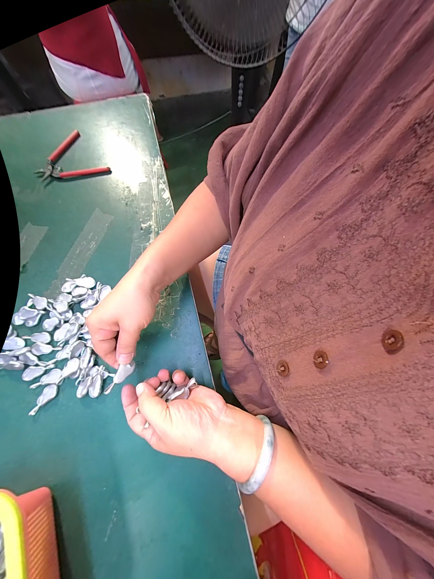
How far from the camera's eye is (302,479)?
0.184m

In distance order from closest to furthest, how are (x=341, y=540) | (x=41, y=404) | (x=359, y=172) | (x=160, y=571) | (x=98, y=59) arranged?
(x=359, y=172) < (x=341, y=540) < (x=160, y=571) < (x=41, y=404) < (x=98, y=59)

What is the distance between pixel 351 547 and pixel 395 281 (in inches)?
8.88

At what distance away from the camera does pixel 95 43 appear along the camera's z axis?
2.330ft

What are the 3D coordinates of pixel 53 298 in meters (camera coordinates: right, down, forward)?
(-0.267, 0.014, 0.314)

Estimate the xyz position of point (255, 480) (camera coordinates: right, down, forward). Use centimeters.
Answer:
(3.5, 17.5, 17.7)

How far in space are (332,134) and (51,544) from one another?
1.514 ft

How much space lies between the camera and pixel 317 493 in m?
0.178

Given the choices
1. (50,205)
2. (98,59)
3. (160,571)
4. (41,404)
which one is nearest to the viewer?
(160,571)

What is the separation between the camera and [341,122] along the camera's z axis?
0.129 metres

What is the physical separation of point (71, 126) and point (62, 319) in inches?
18.19

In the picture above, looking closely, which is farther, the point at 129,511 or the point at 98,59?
the point at 98,59

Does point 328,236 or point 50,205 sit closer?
point 328,236

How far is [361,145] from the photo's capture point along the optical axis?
126mm

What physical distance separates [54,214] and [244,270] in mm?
405

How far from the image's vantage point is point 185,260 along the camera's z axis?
0.271 meters

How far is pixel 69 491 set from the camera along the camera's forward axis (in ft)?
0.772

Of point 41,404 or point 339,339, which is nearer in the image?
point 339,339

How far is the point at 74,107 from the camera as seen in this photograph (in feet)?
1.564

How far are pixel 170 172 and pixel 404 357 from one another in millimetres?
1672

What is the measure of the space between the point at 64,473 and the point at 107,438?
5.9cm

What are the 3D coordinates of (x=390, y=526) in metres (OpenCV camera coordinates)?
(0.119, 0.163, 0.133)

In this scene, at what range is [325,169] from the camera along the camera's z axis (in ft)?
0.457
